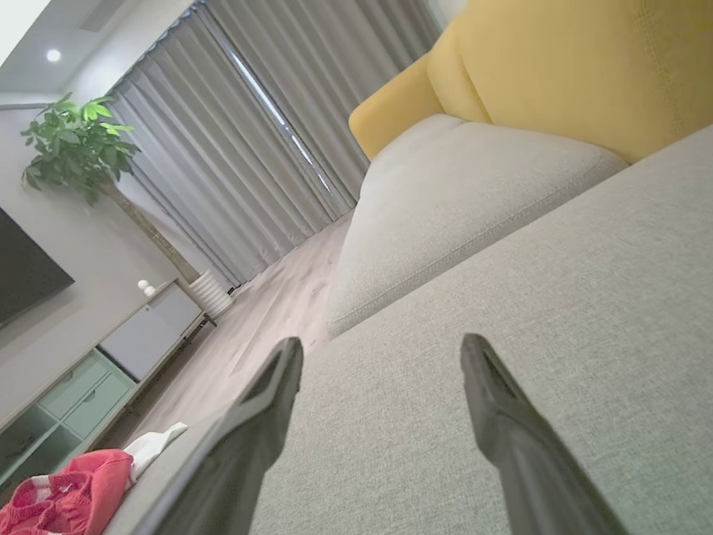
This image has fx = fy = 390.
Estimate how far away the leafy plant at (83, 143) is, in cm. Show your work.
Real span ≈ 76.8 cm
Edge pixels: (31, 186), (113, 120)
Apparent span = √((113 − 31)² + (186 − 120)²) = 105 px
Distance = focal length × real span / apparent span = 390 × 76.8 / 105 = 285.3 cm
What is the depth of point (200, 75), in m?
3.288
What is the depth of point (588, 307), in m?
0.260
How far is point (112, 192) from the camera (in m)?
3.078
